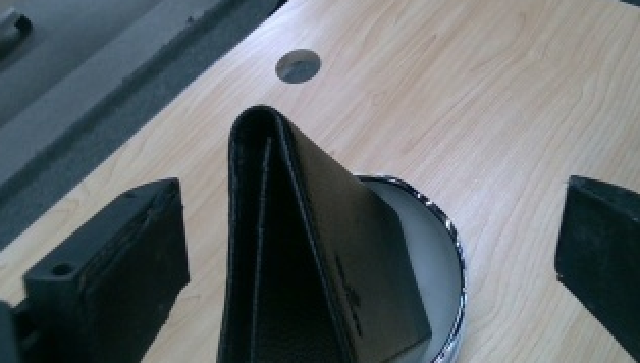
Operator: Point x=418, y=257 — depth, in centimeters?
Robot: 30.3 cm
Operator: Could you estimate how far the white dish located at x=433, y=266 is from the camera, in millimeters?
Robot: 291 mm
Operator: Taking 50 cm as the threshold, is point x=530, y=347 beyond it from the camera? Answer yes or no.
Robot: No
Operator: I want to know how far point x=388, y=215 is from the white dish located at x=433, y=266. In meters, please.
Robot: 0.050 m
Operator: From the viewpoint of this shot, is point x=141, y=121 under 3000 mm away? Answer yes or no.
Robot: Yes
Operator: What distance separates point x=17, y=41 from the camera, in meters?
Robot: 1.594 m
